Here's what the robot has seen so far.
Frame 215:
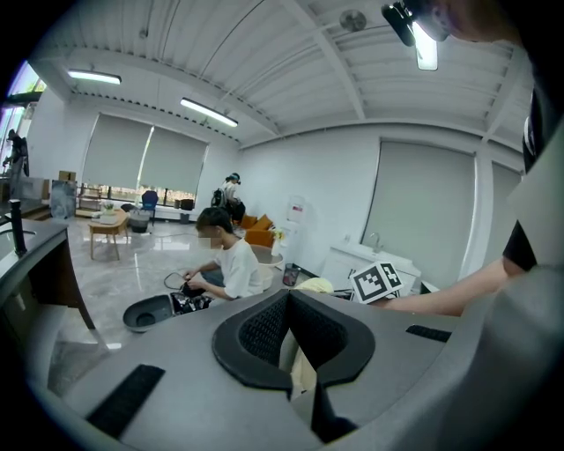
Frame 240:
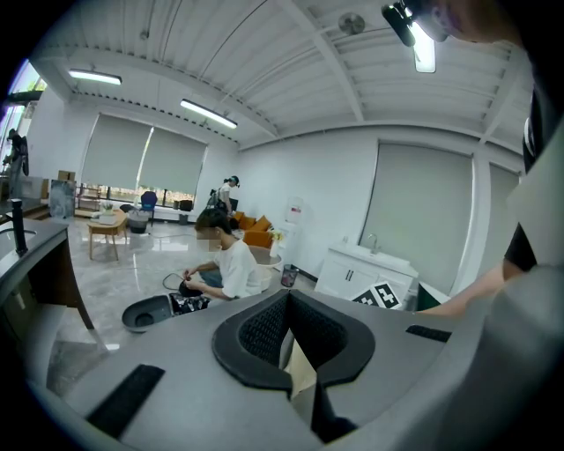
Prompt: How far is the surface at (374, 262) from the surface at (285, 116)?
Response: 2.87 m.

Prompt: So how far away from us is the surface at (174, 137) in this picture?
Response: 2.62 m.

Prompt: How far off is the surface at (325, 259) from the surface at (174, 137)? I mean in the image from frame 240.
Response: 4.62 m.

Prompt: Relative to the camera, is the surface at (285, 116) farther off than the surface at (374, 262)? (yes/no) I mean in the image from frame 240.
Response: Yes.

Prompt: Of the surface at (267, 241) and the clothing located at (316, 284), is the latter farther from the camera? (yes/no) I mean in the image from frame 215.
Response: No.

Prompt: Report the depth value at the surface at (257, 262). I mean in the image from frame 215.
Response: 0.94 m.

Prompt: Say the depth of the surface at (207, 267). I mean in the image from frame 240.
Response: 0.97 m.

